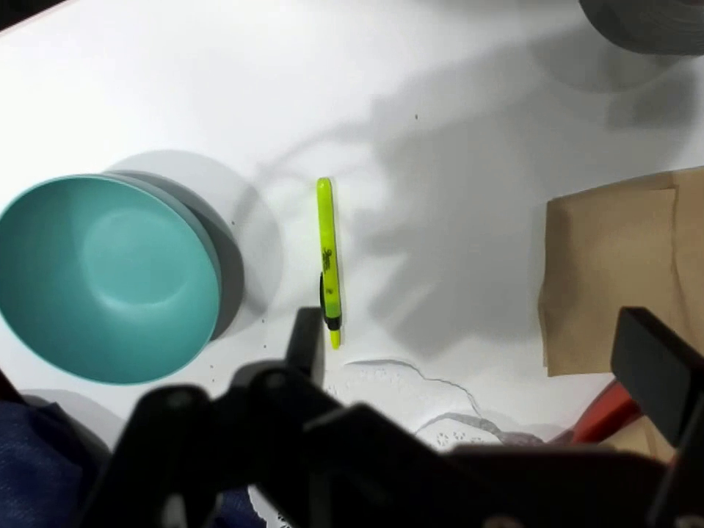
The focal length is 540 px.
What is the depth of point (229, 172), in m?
0.446
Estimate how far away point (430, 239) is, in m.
0.477
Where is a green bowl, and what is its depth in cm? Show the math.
Position in the image: (106, 274)
Edge pixels: (104, 175), (104, 382)
Size in the image = 382 − 175 = 207 px
True size ≈ 17.2 cm
Depth = focal length × true size ÷ size in the image = 540 × 17.2 ÷ 207 = 44.9 cm
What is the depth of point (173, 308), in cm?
47.8
